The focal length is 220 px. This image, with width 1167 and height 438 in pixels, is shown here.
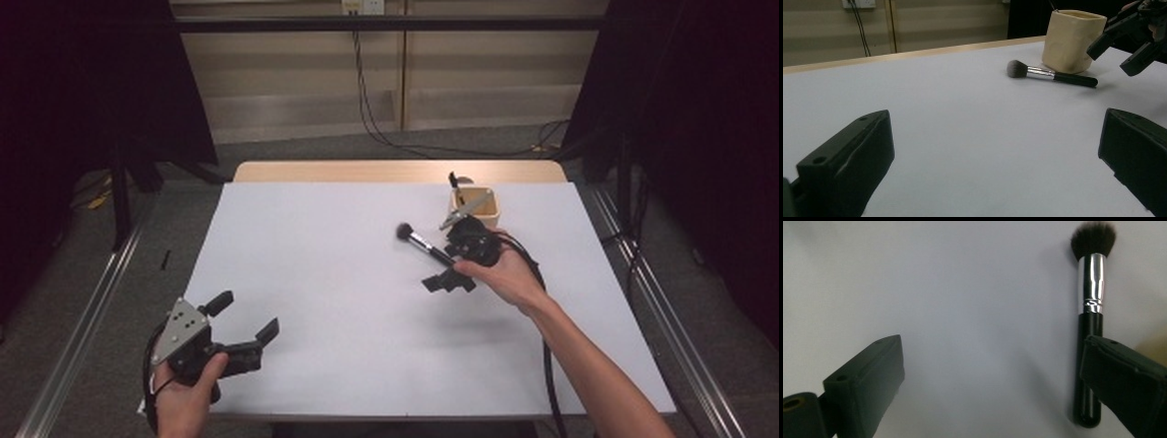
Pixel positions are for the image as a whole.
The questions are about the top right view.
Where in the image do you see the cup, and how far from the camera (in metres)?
(1071, 40), 0.398 metres

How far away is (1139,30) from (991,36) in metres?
1.661

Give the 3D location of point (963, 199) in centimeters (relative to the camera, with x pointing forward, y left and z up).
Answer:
(19.6, 1.0, -8.0)

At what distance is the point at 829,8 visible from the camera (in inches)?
46.80

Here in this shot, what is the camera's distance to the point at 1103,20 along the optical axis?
1.297 ft

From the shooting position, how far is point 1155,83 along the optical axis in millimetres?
435

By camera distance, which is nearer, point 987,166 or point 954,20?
point 987,166

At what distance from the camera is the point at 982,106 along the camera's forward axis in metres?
0.326

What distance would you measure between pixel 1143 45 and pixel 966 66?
0.938 ft

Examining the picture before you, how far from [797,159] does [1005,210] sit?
0.686 feet

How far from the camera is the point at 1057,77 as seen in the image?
1.318 ft

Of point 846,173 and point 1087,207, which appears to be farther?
point 1087,207

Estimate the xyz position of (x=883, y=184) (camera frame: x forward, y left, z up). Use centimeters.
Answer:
(20.3, 8.5, -7.0)

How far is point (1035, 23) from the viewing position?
1.413 m

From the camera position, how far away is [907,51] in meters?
1.574

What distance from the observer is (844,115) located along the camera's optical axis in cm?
28.5

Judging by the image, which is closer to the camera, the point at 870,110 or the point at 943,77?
the point at 870,110

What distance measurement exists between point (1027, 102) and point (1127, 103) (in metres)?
0.171

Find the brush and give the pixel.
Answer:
(1050,74)
